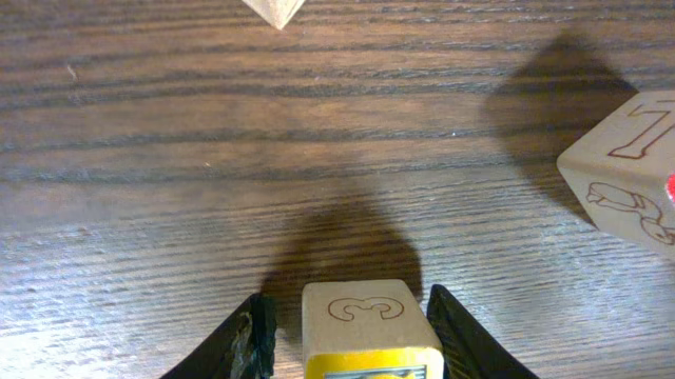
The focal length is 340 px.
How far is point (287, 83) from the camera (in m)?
0.09
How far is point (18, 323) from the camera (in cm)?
9.3
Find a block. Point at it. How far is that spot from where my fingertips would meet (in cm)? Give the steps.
Where the fingertips would meet: pixel (334, 311), depth ≈ 9.5 cm
Block: pixel (369, 336), depth ≈ 7.4 cm
Ahead = object depth - fingertip depth = 7.4 - 9.5 = -2.1 cm
Right of the fingertips ≈ 0.8 cm
Down from the fingertips ≈ -0.2 cm
Distance = √(ahead² + right² + down²) = √((-2.1)² + 0.8² + (-0.2)²) = 2.3 cm
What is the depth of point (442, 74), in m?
0.09
